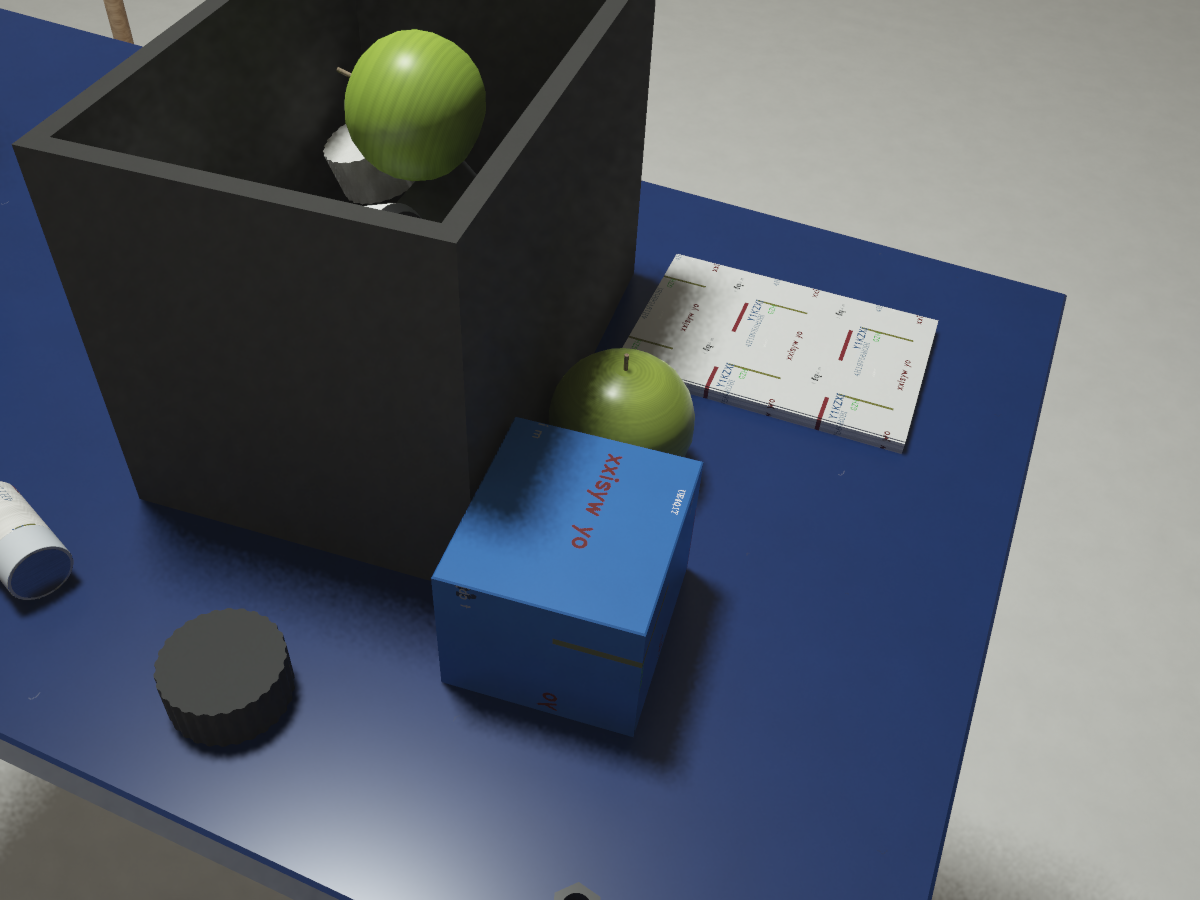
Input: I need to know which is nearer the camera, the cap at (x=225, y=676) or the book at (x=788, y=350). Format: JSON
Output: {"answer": "cap"}
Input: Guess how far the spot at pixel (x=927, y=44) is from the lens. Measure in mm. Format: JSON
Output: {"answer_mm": 3096}
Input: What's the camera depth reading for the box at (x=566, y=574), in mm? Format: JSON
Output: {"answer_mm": 501}
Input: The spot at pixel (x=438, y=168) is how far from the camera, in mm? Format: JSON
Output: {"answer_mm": 594}
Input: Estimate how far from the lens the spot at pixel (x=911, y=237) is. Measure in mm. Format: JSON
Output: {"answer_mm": 2434}
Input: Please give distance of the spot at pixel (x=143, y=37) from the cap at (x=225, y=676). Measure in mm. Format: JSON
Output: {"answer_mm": 2855}
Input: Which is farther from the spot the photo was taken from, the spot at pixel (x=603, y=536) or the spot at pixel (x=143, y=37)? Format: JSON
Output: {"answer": "spot at pixel (x=143, y=37)"}
